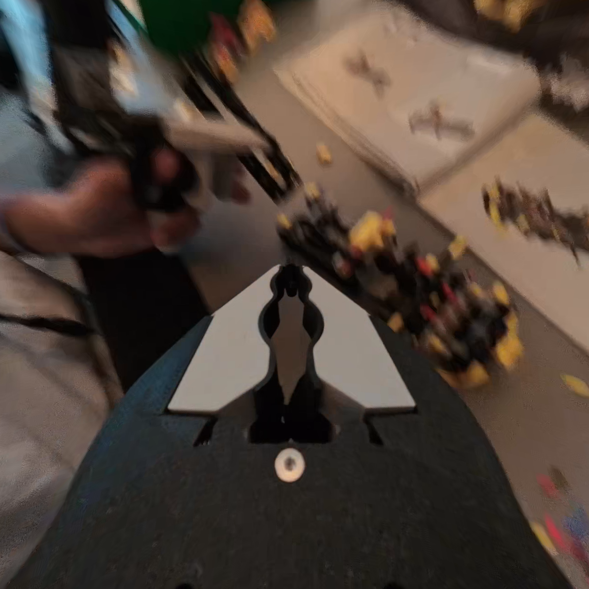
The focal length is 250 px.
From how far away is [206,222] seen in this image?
0.291 metres

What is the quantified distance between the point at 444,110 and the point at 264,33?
24.9cm

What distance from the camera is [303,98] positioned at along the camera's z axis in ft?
1.084

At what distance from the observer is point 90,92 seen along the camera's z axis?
0.629 feet

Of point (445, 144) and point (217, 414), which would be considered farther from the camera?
point (445, 144)

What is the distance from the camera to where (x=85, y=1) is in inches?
6.41

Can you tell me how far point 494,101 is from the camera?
0.277m

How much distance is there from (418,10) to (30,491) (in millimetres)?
661

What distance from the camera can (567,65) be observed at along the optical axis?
267 millimetres

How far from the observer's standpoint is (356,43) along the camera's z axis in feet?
1.143

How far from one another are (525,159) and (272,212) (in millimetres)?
294

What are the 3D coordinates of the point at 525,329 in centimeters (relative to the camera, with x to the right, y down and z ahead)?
(22.4, 3.4, 24.0)

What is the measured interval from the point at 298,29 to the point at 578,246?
45.9 cm

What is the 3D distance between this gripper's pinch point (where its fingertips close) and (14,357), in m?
0.236

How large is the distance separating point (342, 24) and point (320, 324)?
0.493 m

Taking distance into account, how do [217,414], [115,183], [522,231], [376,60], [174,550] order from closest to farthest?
[174,550] → [217,414] → [115,183] → [522,231] → [376,60]

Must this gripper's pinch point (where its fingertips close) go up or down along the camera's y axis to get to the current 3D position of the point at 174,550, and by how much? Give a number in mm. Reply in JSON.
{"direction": "down", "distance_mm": 56}

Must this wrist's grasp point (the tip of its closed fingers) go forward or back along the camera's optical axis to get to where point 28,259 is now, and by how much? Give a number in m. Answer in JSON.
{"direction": "forward", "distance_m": 0.141}

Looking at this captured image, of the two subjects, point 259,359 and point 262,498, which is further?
point 259,359

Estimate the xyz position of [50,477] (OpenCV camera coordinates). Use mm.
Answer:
(-171, 128, 172)

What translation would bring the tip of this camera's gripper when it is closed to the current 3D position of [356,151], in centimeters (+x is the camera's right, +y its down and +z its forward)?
(7.7, -16.1, 15.2)

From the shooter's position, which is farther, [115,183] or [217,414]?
[115,183]

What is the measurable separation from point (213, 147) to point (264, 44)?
0.346 m

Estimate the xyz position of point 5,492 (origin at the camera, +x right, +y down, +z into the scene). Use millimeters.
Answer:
(-176, 121, 151)

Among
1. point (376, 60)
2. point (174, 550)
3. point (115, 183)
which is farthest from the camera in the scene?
point (376, 60)

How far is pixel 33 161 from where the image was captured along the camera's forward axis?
1.225m

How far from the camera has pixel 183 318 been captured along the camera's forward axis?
0.242m
